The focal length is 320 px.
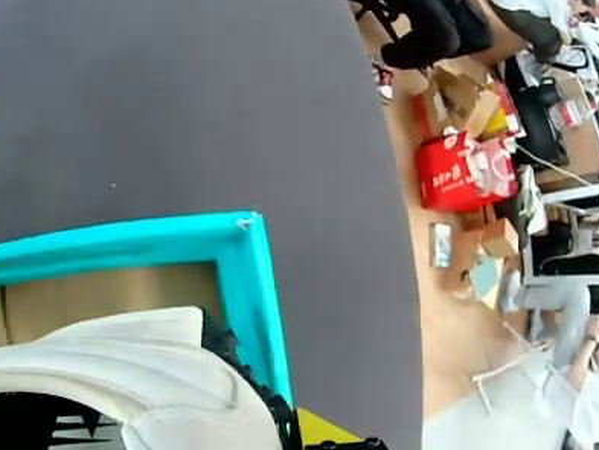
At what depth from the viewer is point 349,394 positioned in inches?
12.40

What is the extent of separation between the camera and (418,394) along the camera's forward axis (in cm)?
35.3

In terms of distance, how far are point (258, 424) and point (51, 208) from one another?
0.283 m

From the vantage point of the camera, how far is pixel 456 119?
1299mm

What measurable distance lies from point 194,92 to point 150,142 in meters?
0.074

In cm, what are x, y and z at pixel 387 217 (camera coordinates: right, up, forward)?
(10.4, 1.1, 37.4)

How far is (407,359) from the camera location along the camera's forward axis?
0.353 m

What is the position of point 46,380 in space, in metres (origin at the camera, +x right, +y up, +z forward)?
(-0.069, -0.039, 0.060)

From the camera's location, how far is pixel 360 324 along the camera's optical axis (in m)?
0.335

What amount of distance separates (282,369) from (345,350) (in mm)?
187

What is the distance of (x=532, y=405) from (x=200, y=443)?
2.745 m

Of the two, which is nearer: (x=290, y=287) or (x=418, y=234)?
(x=290, y=287)

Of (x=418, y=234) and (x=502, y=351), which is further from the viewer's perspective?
(x=502, y=351)

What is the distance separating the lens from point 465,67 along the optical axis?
189.6cm

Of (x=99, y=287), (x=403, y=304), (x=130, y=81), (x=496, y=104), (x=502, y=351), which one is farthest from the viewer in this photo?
(x=502, y=351)

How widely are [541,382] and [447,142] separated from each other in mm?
1231

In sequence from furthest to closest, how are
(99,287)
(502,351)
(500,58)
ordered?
(500,58)
(502,351)
(99,287)

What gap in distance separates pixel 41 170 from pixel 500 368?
79.42 inches

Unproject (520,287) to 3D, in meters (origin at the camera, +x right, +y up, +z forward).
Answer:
(1.318, -0.295, 1.562)

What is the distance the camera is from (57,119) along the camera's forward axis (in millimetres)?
250

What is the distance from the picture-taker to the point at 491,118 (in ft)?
4.191

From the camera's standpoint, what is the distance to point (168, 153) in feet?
0.949

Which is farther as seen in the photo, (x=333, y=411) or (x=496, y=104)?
(x=496, y=104)
